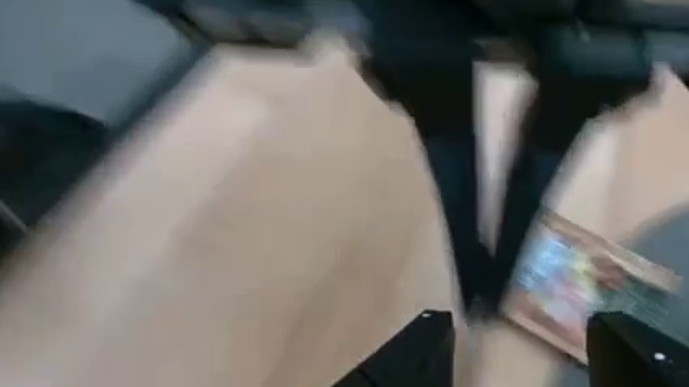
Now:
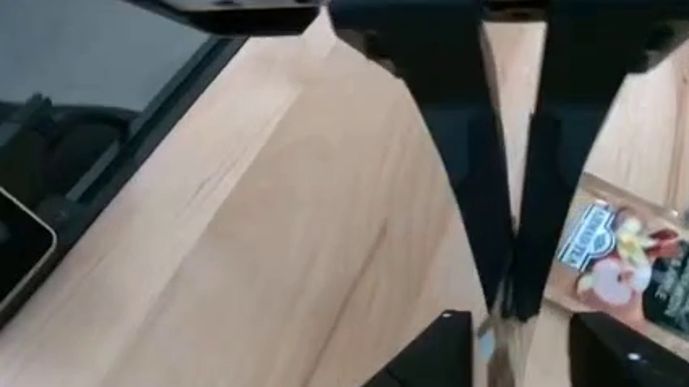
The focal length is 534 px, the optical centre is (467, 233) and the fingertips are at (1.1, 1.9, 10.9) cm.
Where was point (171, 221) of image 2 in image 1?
[137, 226]
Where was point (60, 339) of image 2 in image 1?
[17, 338]
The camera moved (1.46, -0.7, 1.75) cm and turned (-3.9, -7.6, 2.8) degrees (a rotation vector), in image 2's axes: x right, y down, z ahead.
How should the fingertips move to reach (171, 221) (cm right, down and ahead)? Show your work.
Same point in image 1: (137, 226)
Lens distortion: small
Without the rotation = (137, 226) rotated by (3.9, 7.6, -2.8) degrees = (227, 205)
Shift in x = 227 − 171 = 56 px
Pixels from centre = 227 − 467 = -240 px
Depth = (focal length × move right − pixels from centre × move ahead) / shift = (534 × 1.46 − (-240) × 1.75) / 56 = (779.64 − (-420)) / 56 = 1199.64 / 56 = 21.4 cm
Right of the camera = (x − centre x) × depth / focal length = (171 − 467) × 21.4 / 534 = -11.9 cm
Down from the camera = (y − centre y) × depth / focal length = (221 − 233) × 21.4 / 534 = -0.5 cm
From the fingertips = (right, down, depth) − fingertips = (-11.9, -0.5, 21.4) − (1.1, 1.9, 10.9) = (-13.0, -2.4, 10.5) cm
Between the fingers? no
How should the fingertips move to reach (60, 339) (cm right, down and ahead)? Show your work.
Same point in image 1: (17, 338)
Lens distortion: small
Without the rotation = (17, 338) rotated by (3.9, 7.6, -2.8) degrees = (135, 311)
Shift in x = 135 − 60 = 75 px
Pixels from centre = 135 − 467 = -332 px
Depth = (focal length × move right − pixels from centre × move ahead) / shift = (534 × 1.46 − (-332) × 1.75) / 75 = (779.64 − (-581)) / 75 = 1360.64 / 75 = 18.1 cm
Right of the camera ≈ -14.0 cm
Down from the camera ≈ 3.6 cm
From the fingertips = (right, down, depth) − fingertips = (-14.0, 3.6, 18.1) − (1.1, 1.9, 10.9) = (-15.1, 1.7, 7.2) cm
Between the fingers? no
